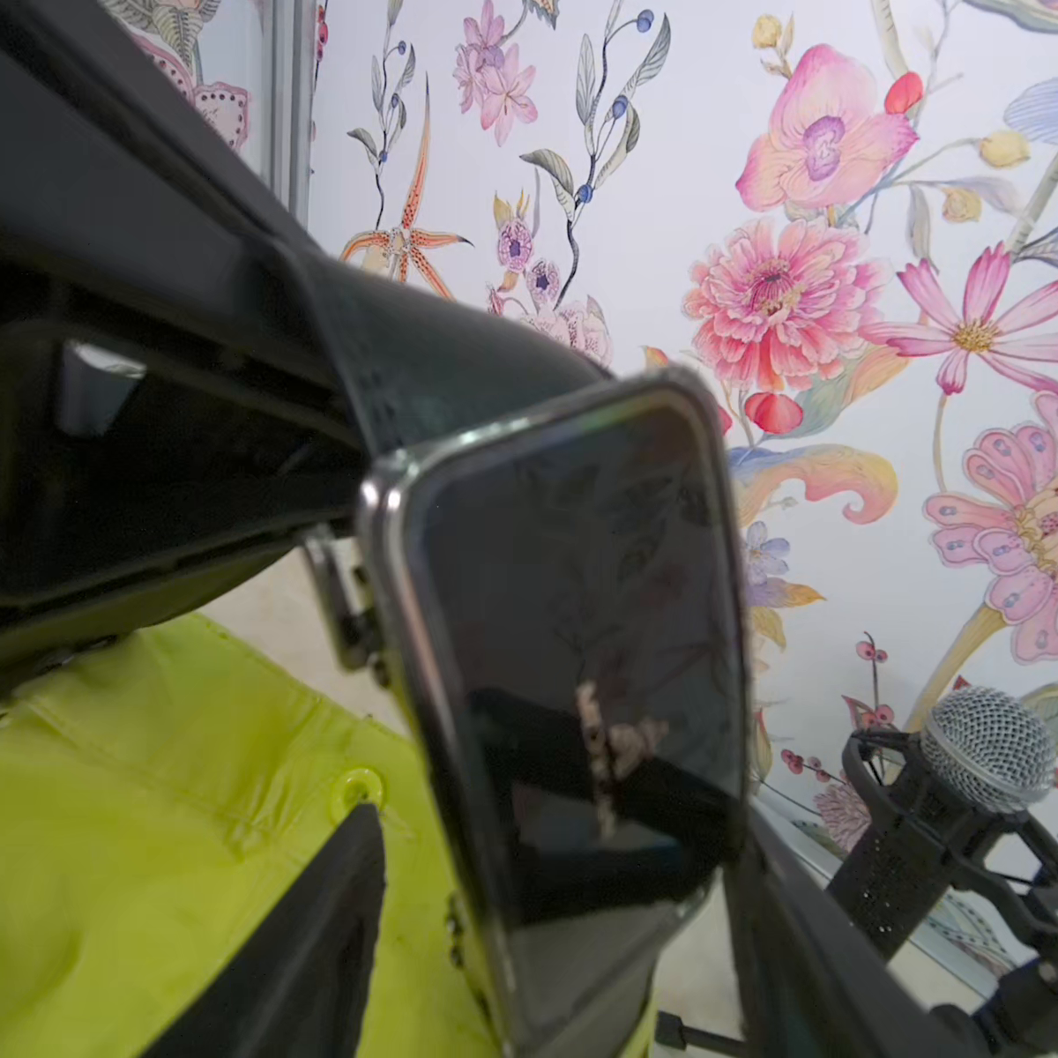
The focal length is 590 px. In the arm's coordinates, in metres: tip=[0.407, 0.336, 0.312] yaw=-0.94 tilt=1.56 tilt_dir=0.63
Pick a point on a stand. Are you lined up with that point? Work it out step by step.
Stand: at (1050, 992)
Spot straight below the gripper: (554, 844)
Error right in the picture: about 0.210 m
Error up in the picture: about 0.056 m (measured parallel to the ground, though from here the point appears below the landing spot)
Picture right, in the arm's axes = (cos(yaw), sin(yaw)) = (cos(-0.94), sin(-0.94)) = (0.590, -0.808)
Picture up, in the arm's axes = (-sin(yaw), cos(yaw)) = (0.808, 0.590)
Move = error right * picture right + error up * picture up = 0.210 * (0.590, -0.808) + 0.056 * (0.808, 0.590) = (0.169, -0.137) m
New position = tip + move = (0.407, 0.336) + (0.169, -0.137) = (0.576, 0.199) m
Distance to move = sqrt(0.169^2 + (-0.137)^2) = 0.218 m
Lined up (within 0.02 m)? 0.218 >= 0.02, so no
